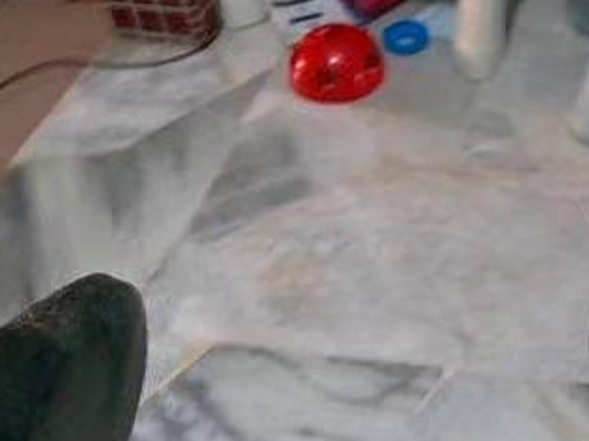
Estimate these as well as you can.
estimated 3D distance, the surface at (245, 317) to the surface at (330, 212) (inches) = 7.2
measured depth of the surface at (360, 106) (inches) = 44.6
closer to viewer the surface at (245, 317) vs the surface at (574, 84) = surface at (245, 317)
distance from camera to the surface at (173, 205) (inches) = 41.4
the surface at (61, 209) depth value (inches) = 42.5
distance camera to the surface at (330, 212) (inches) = 39.6
